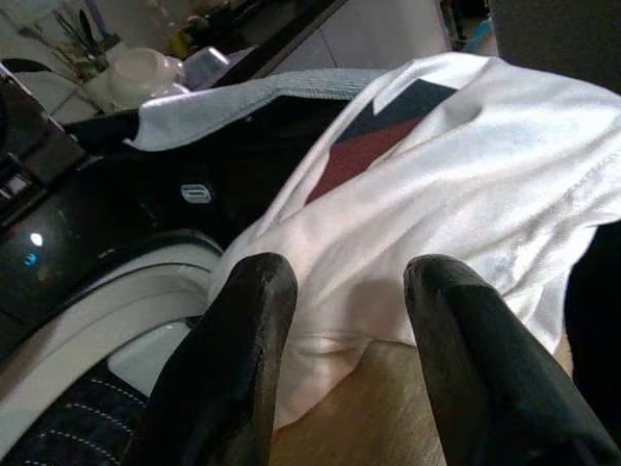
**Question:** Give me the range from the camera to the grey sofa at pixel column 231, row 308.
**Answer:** No grey sofa in view, so I can't say.

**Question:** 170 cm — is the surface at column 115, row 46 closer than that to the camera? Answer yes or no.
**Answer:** yes

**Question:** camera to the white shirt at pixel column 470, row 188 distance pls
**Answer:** ~13.2 cm

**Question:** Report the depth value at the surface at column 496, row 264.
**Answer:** ~12.3 cm

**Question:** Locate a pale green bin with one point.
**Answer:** The camera can't see the pale green bin from here.

